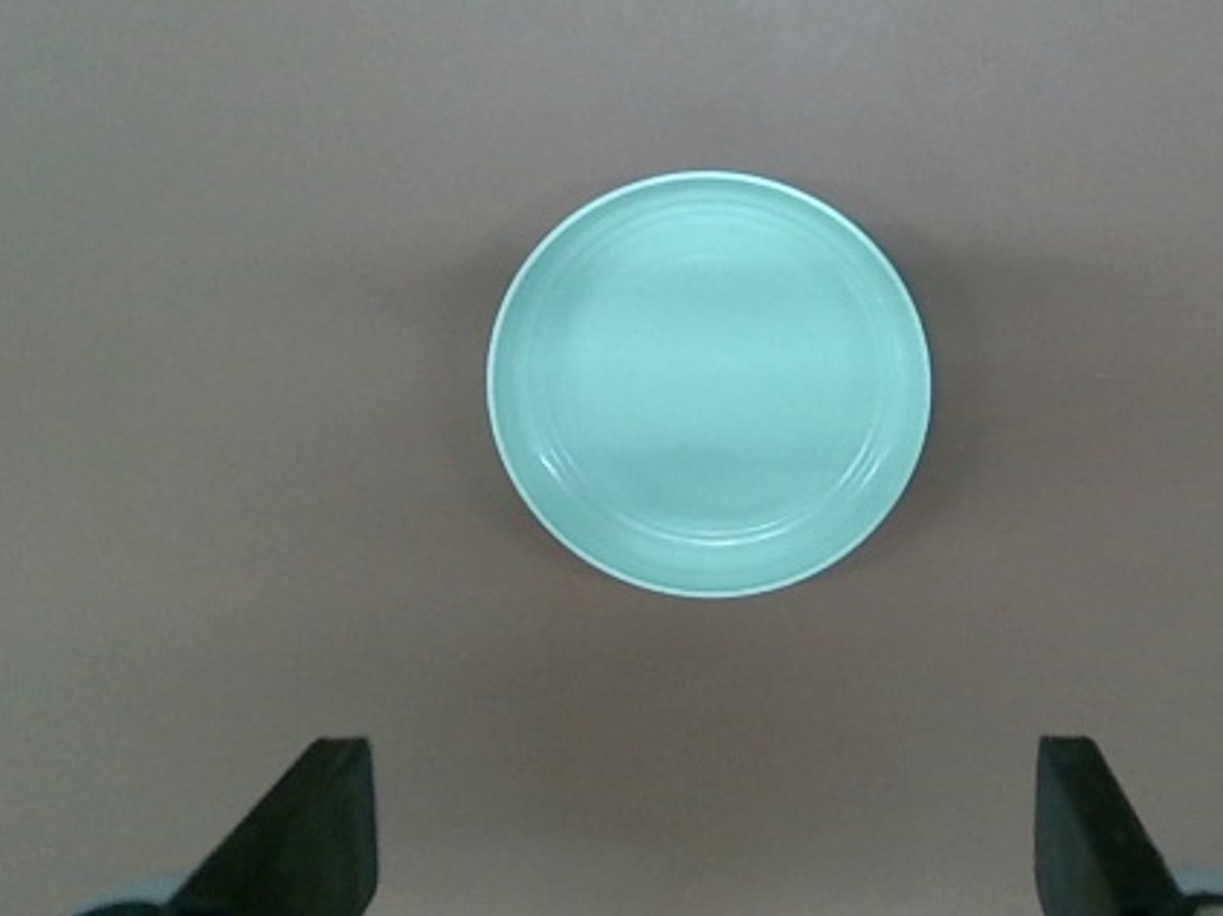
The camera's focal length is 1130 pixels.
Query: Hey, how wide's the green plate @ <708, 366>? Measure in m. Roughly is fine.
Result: 0.20 metres
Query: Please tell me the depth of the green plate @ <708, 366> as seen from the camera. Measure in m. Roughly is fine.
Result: 0.52 metres
